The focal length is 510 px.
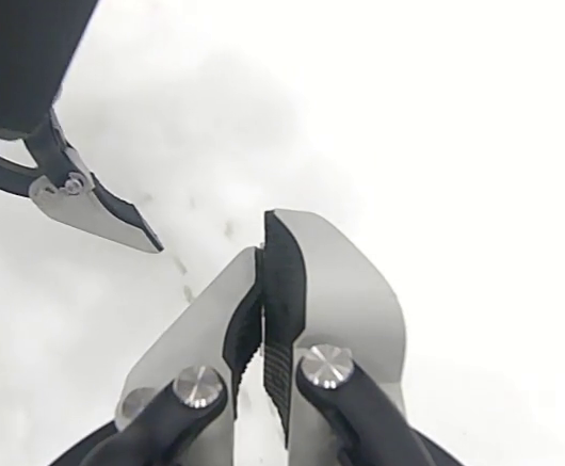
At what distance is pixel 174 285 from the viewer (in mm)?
211

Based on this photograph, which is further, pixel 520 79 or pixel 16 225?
pixel 520 79

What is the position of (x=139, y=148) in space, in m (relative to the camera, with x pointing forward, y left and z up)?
(0.237, 0.066, 0.041)

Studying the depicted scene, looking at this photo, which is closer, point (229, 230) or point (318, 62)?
point (229, 230)

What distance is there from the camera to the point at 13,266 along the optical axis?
0.21m

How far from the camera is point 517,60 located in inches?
10.62

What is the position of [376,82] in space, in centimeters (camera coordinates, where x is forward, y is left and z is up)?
(25.9, -4.8, 7.6)

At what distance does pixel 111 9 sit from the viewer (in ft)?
0.90

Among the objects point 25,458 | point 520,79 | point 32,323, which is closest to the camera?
point 25,458

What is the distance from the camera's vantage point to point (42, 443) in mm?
183

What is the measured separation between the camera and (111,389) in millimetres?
192

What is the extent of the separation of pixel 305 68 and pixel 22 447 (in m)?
0.21

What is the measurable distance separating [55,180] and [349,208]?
12.4 centimetres

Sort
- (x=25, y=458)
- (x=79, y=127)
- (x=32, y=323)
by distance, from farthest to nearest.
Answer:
1. (x=79, y=127)
2. (x=32, y=323)
3. (x=25, y=458)

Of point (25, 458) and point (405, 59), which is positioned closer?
point (25, 458)

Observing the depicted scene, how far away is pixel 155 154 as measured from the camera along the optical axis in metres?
0.24

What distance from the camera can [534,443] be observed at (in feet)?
0.64

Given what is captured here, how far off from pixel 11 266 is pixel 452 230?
0.19 m

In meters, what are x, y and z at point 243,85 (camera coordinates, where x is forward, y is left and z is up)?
(0.254, 0.018, 0.074)

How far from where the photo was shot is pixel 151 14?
272 mm

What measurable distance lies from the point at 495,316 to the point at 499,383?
0.03 metres

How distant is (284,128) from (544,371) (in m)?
0.15

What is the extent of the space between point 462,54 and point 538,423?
179mm
